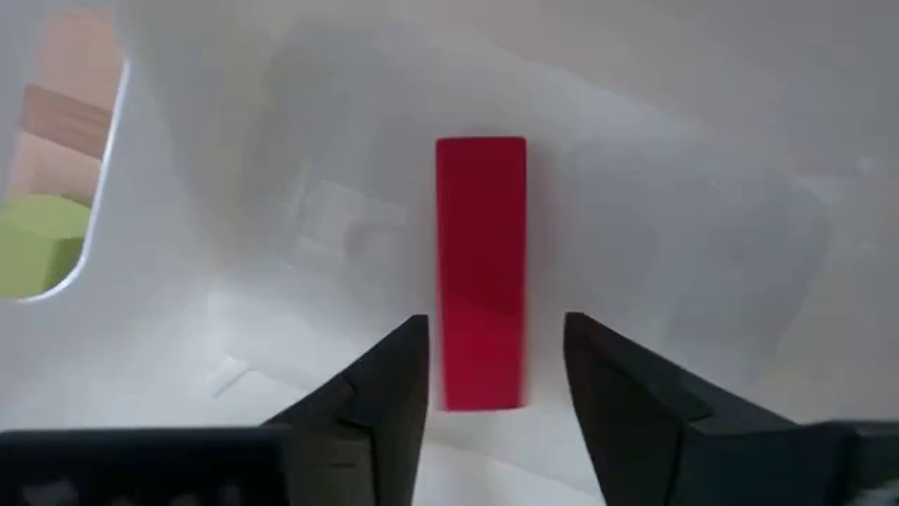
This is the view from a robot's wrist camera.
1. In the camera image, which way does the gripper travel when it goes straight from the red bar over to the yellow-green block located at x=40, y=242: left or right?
left
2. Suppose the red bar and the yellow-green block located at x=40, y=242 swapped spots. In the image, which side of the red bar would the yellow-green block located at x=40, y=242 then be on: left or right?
right
